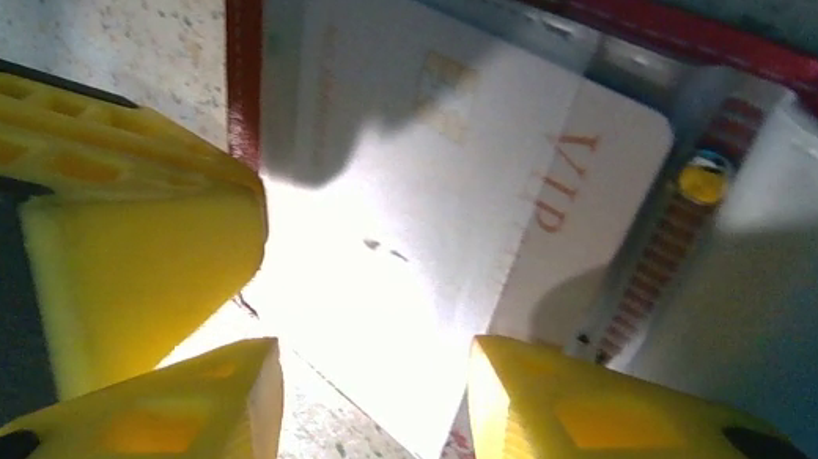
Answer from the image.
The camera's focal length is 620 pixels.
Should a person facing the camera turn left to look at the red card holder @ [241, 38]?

no

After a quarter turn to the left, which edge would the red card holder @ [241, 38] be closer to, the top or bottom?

bottom

